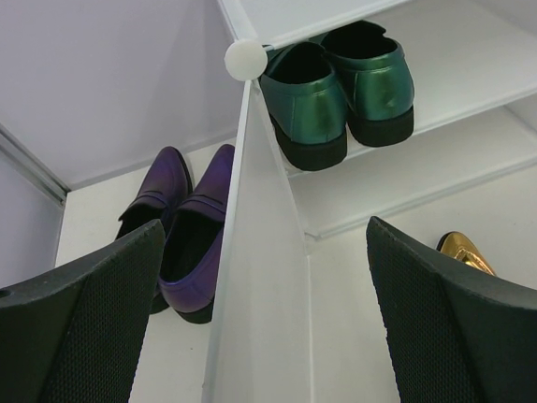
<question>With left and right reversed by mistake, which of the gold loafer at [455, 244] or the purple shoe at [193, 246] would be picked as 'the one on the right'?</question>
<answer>the purple shoe</answer>
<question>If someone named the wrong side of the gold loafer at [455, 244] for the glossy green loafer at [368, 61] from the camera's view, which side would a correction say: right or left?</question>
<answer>left</answer>
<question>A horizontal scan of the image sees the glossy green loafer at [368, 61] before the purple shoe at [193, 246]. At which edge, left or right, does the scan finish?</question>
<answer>left</answer>
